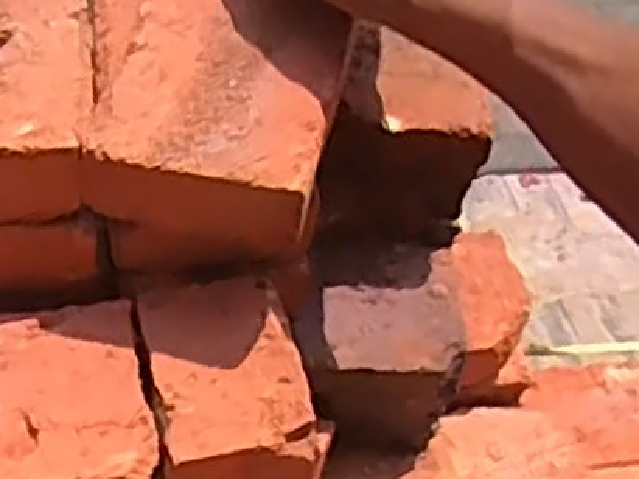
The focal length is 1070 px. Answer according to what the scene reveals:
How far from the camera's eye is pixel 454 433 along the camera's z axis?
74.9 centimetres

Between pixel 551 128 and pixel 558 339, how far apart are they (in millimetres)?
1553

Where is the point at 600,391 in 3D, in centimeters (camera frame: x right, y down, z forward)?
(22.9, 12.5, 90.8)

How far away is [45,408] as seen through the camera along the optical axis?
48.2 centimetres

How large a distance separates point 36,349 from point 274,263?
5.08 inches

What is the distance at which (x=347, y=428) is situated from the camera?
626 millimetres

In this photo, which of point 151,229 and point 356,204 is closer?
point 151,229

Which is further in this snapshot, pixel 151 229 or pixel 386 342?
pixel 386 342

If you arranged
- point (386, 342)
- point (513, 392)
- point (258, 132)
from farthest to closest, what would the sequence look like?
point (513, 392) → point (386, 342) → point (258, 132)

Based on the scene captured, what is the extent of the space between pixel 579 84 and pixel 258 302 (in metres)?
0.203

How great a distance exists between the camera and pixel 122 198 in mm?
495

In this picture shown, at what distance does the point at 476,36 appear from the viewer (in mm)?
430

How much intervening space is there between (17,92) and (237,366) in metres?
0.162

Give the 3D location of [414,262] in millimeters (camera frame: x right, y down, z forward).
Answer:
(55, 14, 638)

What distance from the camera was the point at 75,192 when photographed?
48.8 cm

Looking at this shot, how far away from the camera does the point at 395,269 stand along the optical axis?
63.5cm

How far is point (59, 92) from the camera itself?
0.485 m

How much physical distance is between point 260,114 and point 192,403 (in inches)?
5.35

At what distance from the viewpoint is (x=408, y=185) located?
0.603 meters

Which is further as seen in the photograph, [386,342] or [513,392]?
[513,392]

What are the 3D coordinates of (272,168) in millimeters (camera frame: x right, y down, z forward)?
(-20, -30, 462)

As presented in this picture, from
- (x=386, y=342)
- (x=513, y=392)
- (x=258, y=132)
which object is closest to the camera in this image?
(x=258, y=132)

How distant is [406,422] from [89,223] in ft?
0.752
